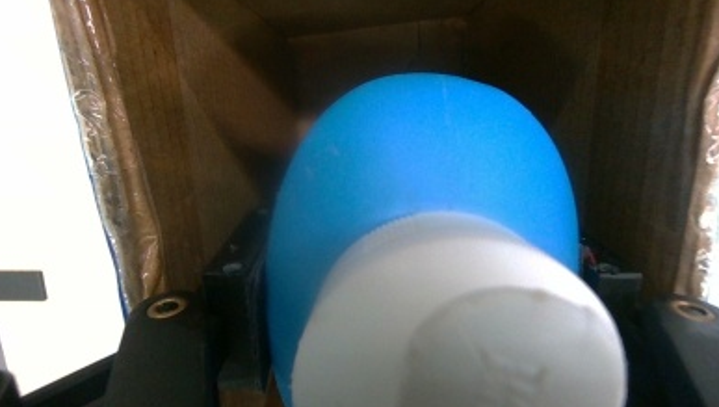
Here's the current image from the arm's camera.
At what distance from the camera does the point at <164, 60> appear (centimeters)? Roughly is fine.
about 8 cm
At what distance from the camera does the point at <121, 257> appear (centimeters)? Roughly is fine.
about 7 cm
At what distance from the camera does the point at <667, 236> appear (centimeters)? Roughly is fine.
about 6 cm
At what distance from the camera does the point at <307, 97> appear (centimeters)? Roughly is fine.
about 22 cm
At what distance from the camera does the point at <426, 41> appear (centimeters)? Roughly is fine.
about 21 cm
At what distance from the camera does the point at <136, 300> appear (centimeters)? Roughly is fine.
about 6 cm
